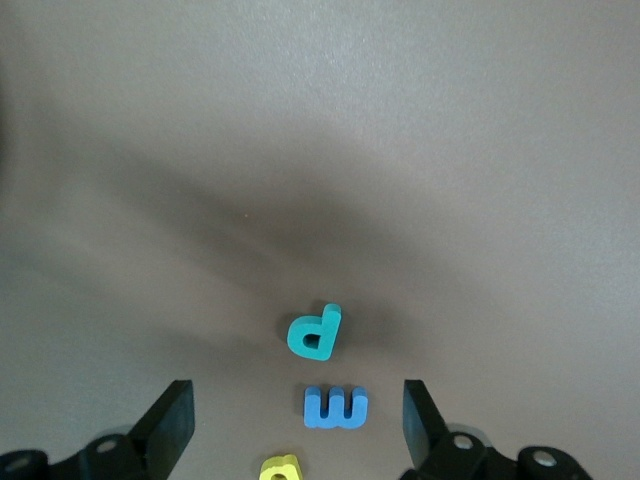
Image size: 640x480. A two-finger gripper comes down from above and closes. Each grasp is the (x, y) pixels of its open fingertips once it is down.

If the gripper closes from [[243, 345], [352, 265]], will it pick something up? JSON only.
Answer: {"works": false, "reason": "slips"}

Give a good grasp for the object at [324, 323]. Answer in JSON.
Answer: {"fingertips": [[251, 322], [369, 344]]}

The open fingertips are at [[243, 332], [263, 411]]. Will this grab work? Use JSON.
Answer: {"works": false, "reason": "misses"}

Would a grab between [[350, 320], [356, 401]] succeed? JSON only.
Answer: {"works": false, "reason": "finger_hits_object"}

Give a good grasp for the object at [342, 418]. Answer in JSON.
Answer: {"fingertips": [[334, 435], [337, 373]]}

